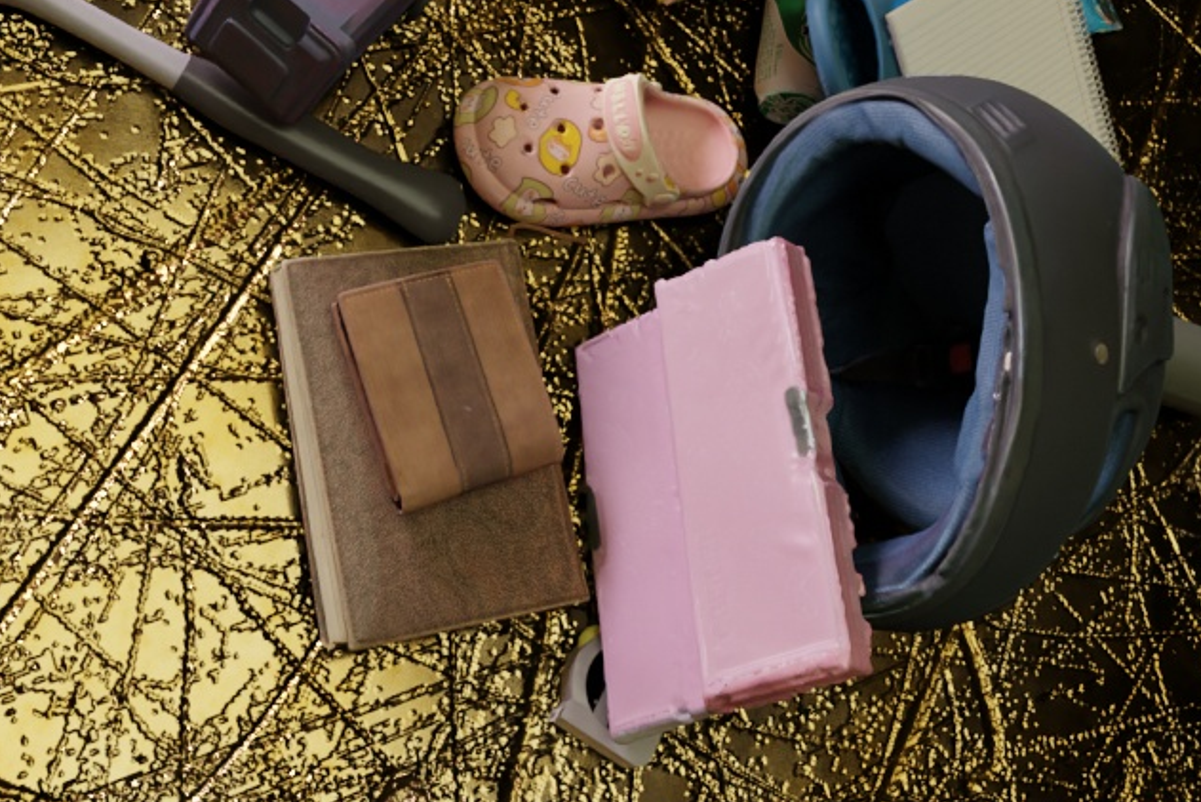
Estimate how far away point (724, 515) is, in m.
0.90
